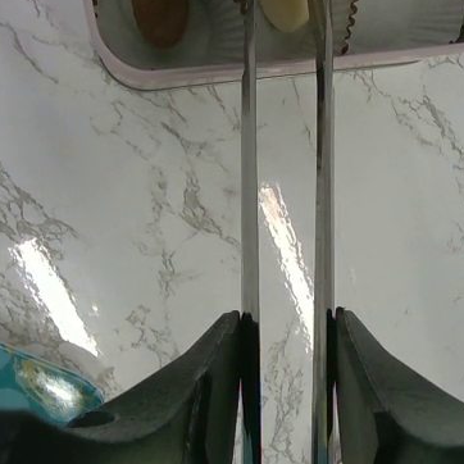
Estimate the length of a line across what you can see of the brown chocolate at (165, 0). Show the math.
Actual span ≈ 2.4 cm
Edges: (132, 0), (189, 0)
Span in pixels = 189 - 132 = 57 px
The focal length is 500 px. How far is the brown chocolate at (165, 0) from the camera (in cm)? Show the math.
Distance = focal length * actual span / span in pixels = 500 * 2.4 / 57 = 21.1 cm
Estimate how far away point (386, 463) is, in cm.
6.7
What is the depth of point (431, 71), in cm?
28.6
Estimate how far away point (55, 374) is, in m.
0.255
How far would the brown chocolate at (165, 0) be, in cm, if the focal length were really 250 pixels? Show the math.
Distance = focal length * actual span / span in pixels = 250 * 2.4 / 57 = 10.5 cm
